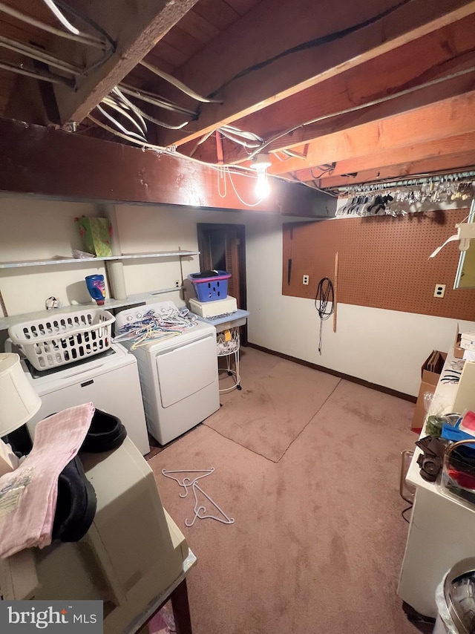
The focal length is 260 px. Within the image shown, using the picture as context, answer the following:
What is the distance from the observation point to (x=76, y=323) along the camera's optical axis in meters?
2.14

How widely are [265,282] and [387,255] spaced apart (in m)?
1.59

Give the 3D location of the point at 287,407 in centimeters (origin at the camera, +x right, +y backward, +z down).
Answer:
(55, -279, 99)

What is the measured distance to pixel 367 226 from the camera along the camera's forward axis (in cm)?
269

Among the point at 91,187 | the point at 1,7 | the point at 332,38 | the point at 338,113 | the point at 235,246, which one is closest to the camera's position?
the point at 1,7

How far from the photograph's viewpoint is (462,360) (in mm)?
1964

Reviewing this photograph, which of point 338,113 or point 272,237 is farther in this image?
point 272,237

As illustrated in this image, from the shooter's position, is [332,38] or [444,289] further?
[444,289]

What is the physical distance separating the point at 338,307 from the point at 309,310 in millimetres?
400

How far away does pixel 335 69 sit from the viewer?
0.66 m

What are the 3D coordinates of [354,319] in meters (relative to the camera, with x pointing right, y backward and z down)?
(1.37, -3.00, 0.03)

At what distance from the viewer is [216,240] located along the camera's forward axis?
3752mm

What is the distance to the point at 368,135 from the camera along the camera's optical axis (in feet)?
4.23

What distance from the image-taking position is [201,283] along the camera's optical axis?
267 centimetres

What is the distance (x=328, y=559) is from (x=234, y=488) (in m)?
0.71

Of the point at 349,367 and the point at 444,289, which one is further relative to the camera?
the point at 349,367

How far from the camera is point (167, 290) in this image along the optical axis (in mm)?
2916

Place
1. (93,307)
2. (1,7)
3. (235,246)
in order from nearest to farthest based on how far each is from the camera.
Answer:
(1,7) → (93,307) → (235,246)

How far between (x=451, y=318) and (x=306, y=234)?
1723 mm

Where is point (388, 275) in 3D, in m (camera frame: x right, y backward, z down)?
(1.58, -2.67, -0.44)

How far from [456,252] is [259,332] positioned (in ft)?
8.27

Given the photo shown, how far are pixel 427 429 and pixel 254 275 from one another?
291 cm

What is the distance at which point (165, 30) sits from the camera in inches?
20.1
